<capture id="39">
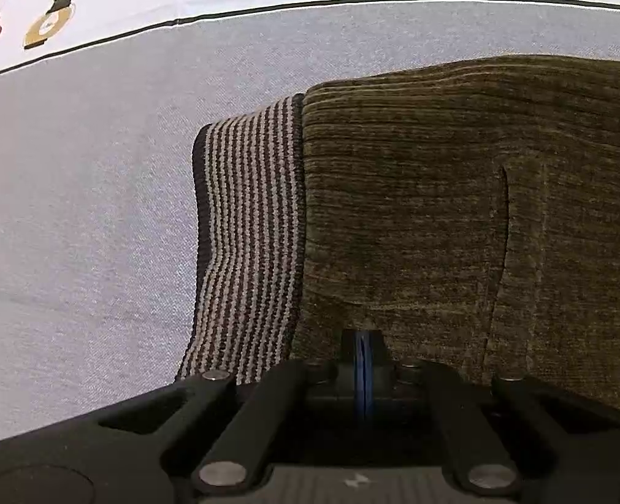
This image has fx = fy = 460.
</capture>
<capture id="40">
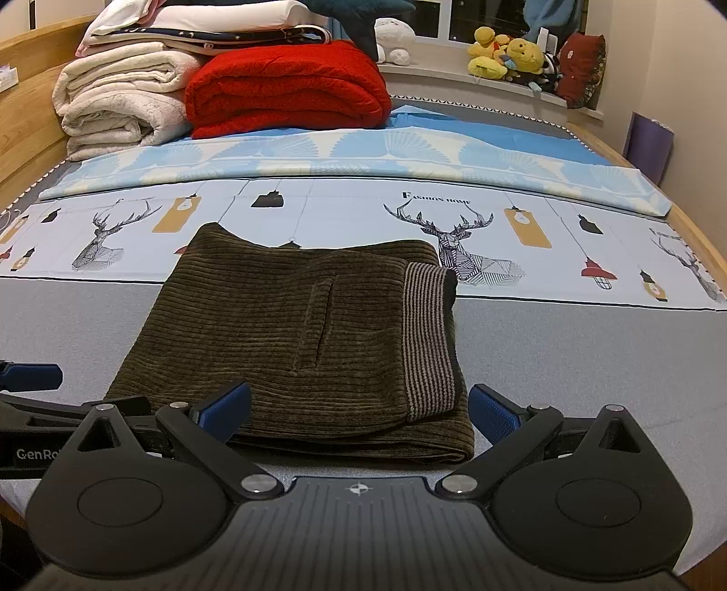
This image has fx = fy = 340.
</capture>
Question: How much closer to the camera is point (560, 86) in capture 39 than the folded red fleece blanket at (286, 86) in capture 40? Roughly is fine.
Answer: 586mm.

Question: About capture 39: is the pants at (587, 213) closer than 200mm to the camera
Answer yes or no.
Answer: Yes.

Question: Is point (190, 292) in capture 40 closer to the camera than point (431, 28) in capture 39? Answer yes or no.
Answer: No.

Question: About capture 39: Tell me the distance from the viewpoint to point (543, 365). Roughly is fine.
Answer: Approximately 144mm.

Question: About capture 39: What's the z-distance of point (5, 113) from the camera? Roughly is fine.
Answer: Approximately 309mm.

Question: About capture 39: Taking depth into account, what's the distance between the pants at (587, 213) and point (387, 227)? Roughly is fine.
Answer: Approximately 79mm.

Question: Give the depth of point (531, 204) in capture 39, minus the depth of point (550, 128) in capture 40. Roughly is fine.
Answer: -965mm.

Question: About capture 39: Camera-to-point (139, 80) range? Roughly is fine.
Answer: Approximately 274mm.

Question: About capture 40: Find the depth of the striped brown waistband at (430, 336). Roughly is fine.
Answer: Approximately 265mm.

